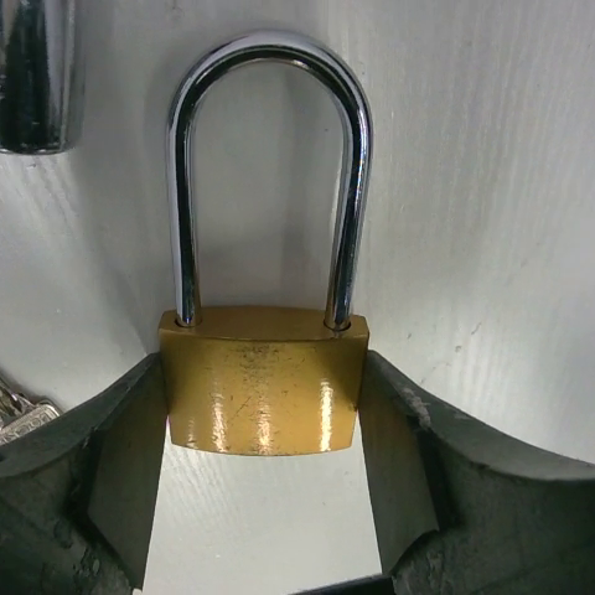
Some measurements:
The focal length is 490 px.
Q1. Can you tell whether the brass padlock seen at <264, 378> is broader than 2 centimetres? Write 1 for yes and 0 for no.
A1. 1

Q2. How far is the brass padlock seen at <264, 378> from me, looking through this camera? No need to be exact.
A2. 13 centimetres

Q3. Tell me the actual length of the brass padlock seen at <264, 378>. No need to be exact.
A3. 11 centimetres

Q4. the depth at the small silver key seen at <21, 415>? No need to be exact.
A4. 15 centimetres

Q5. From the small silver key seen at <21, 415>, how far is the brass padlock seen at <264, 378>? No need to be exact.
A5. 8 centimetres

